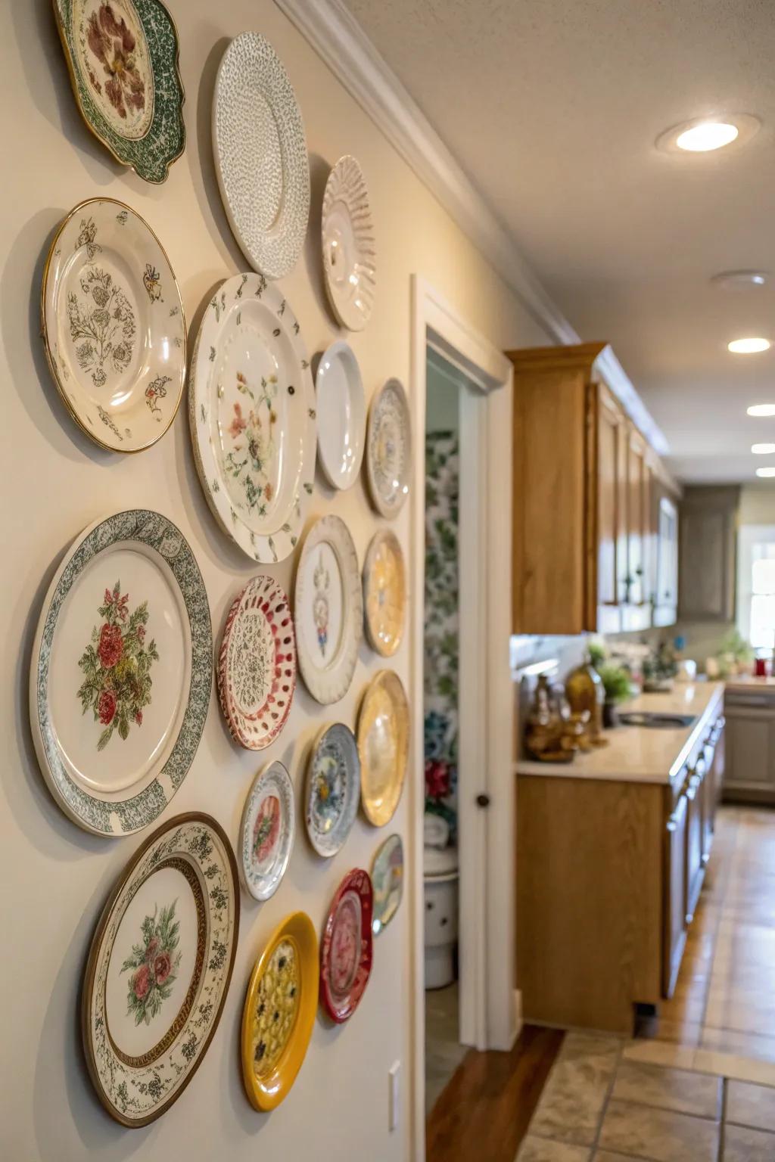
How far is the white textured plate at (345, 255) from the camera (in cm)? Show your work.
Edges: (344, 156), (352, 332)
Physical span ≈ 32.1 cm
Span in pixels = √((352 - 344)² + (332 - 156)²) = 176 px
Focal length ≈ 950 px
Distance from the camera = focal length × physical span / span in pixels = 950 × 32.1 / 176 = 173.3 cm
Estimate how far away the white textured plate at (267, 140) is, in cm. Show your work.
Edges: (243, 32), (281, 278)
Physical span ≈ 36.9 cm
Span in pixels = √((281 - 243)² + (278 - 32)²) = 249 px
Distance from the camera = focal length × physical span / span in pixels = 950 × 36.9 / 249 = 140.8 cm
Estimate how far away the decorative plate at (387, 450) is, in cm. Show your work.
Edges: (390, 378), (389, 522)
Physical span ≈ 29.5 cm
Span in pixels = √((390 - 389)² + (522 - 378)²) = 144 px
Distance from the camera = focal length × physical span / span in pixels = 950 × 29.5 / 144 = 194.6 cm
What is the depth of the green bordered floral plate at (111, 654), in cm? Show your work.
Edges: (119, 512), (119, 838)
Physical span ≈ 37.0 cm
Span in pixels = 838 - 512 = 326 px
Distance from the camera = focal length × physical span / span in pixels = 950 × 37.0 / 326 = 107.8 cm
